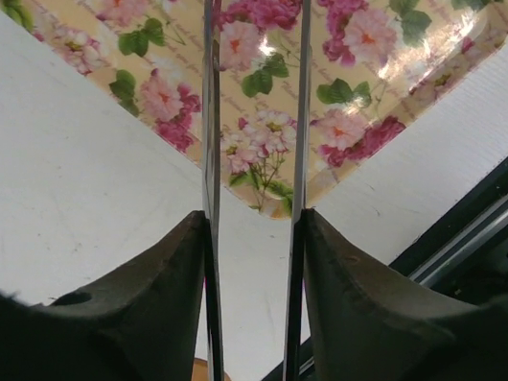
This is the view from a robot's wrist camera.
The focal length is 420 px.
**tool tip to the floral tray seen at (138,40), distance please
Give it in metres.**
0.183 metres.

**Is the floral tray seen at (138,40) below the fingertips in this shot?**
No.

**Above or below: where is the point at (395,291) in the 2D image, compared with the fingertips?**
Below.

